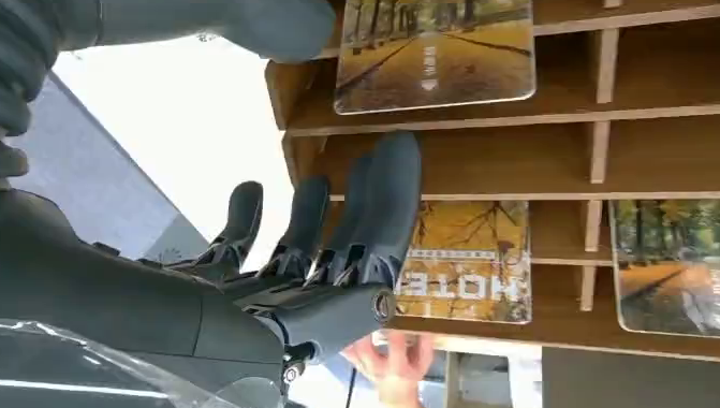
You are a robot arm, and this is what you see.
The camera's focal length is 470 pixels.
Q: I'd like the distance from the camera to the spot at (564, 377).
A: 326 mm.
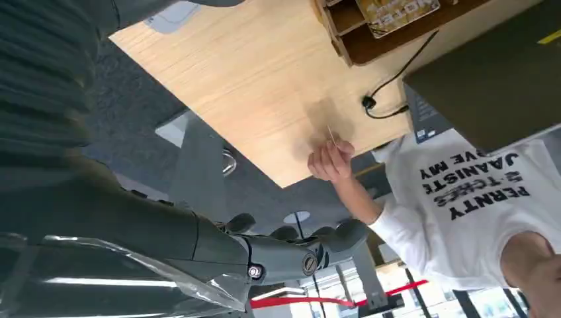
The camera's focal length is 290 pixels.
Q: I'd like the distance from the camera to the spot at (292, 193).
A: 2573 mm.
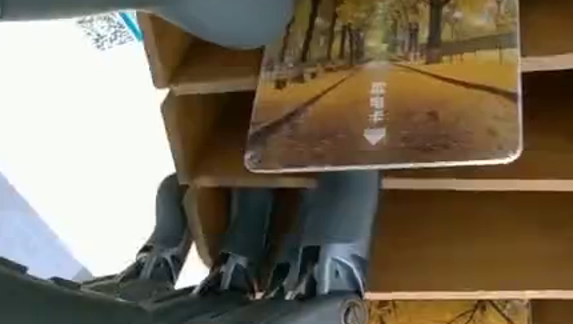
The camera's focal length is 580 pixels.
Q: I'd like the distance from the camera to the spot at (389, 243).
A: 139 mm.
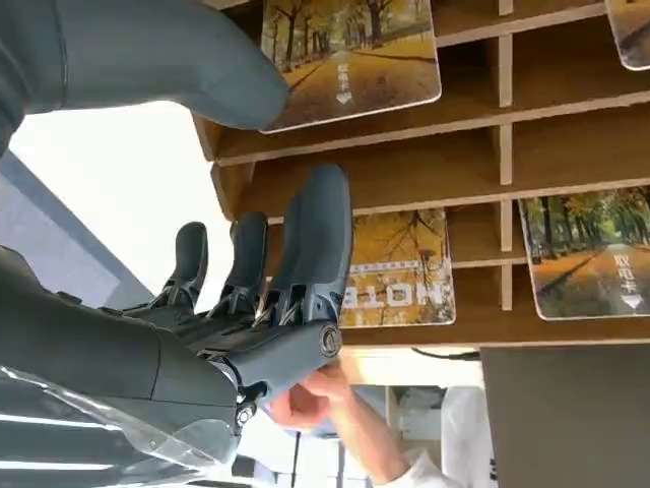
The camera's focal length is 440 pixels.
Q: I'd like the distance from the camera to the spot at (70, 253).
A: 1840 mm.
